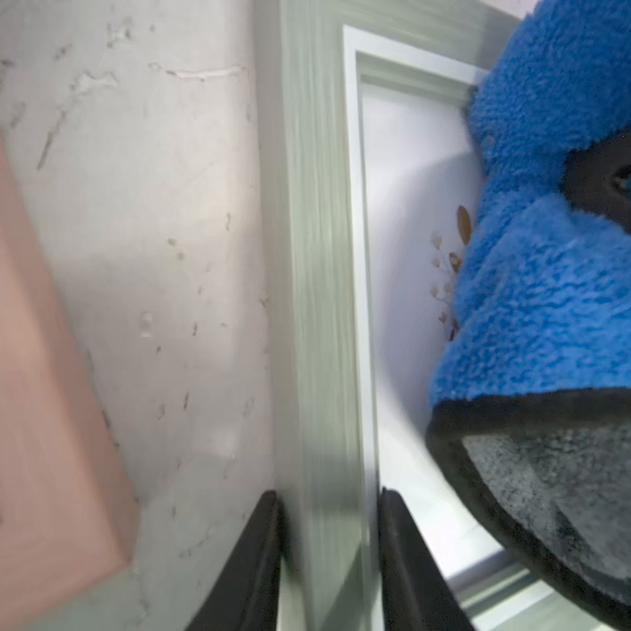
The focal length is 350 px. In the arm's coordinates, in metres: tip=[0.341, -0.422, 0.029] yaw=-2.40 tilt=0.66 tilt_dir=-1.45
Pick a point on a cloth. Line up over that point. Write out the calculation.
Cloth: pixel (601, 301)
Going straight down, the gripper lands at: (336, 510)
Error right in the picture ≈ 0.042 m
Error up in the picture ≈ 0.051 m
Picture right, in the arm's axes = (cos(yaw), sin(yaw)) = (cos(-2.40), sin(-2.40)) = (-0.737, -0.675)
Picture up, in the arm's axes = (-sin(yaw), cos(yaw)) = (0.675, -0.737)
Move = error right × picture right + error up × picture up = 0.042 × (-0.737, -0.675) + 0.051 × (0.675, -0.737) = (0.003, -0.066) m
Target = tip + move = (0.341, -0.422) + (0.003, -0.066) = (0.344, -0.488) m
Distance to move = √(0.003² + (-0.066)²) = 0.066 m
Lined up already (within 0.02 m)? 0.066 ≥ 0.02, so no
